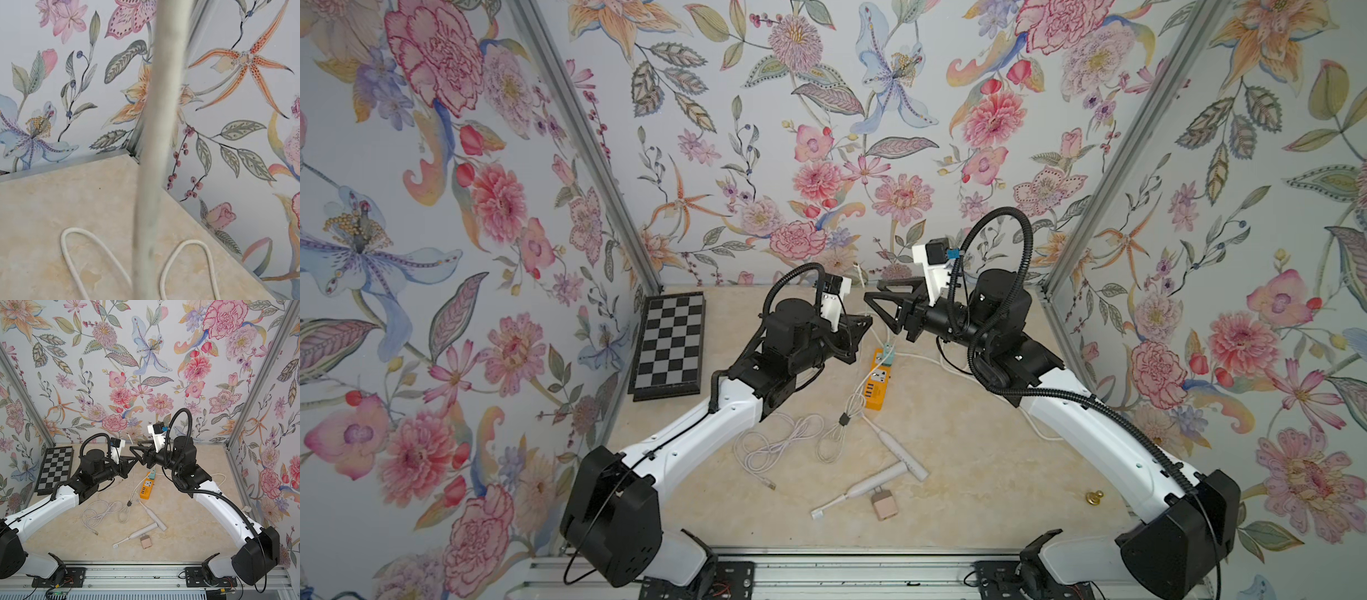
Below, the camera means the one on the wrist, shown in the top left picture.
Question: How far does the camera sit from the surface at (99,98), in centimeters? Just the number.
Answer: 69.6

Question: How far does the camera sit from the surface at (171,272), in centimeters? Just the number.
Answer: 56.4

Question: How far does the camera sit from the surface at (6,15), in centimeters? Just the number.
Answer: 47.5

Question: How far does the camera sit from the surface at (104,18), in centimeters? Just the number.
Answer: 60.0

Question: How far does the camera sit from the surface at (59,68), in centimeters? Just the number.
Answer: 58.6

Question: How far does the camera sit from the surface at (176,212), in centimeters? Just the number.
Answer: 70.7

